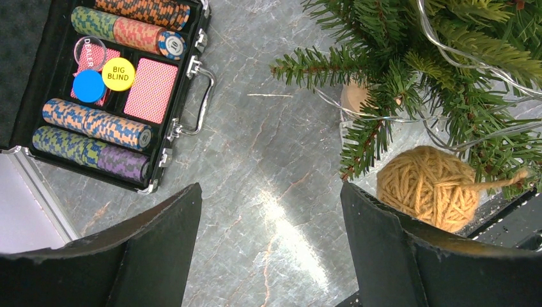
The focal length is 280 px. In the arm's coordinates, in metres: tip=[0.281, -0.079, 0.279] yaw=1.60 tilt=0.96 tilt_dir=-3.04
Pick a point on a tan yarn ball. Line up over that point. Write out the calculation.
Tan yarn ball: at (429, 185)
Spot straight below the gripper: (292, 180)
Gap right in the image ~ 0.083 m
Gap up in the image ~ 0.002 m
Image right, in the arm's axes = (cos(yaw), sin(yaw)) = (cos(1.60), sin(1.60)) = (-0.029, 1.000)
Image up, in the arm's axes = (-sin(yaw), cos(yaw)) = (-1.000, -0.029)
Move = gap right * image right + gap up * image up = 0.083 * (-0.029, 1.000) + 0.002 * (-1.000, -0.029) = (-0.004, 0.083) m
Goal = tip + move = (0.281, -0.079) + (-0.004, 0.083) = (0.277, 0.004) m
Length of the move = sqrt((-0.004)**2 + 0.083**2) = 0.083 m
Lined up already (within 0.02 m)? 0.083 >= 0.02, so no
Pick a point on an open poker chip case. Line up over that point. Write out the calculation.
Open poker chip case: at (116, 89)
Spot straight below the gripper: (292, 180)
Gap right in the image ~ -0.264 m
Gap up in the image ~ 0.138 m
Image right, in the arm's axes = (cos(yaw), sin(yaw)) = (cos(1.60), sin(1.60)) = (-0.029, 1.000)
Image up, in the arm's axes = (-sin(yaw), cos(yaw)) = (-1.000, -0.029)
Move = gap right * image right + gap up * image up = -0.264 * (-0.029, 1.000) + 0.138 * (-1.000, -0.029) = (-0.130, -0.268) m
Goal = tip + move = (0.281, -0.079) + (-0.130, -0.268) = (0.151, -0.347) m
Length of the move = sqrt((-0.130)**2 + (-0.268)**2) = 0.298 m
Lined up already (within 0.02 m)? 0.298 >= 0.02, so no
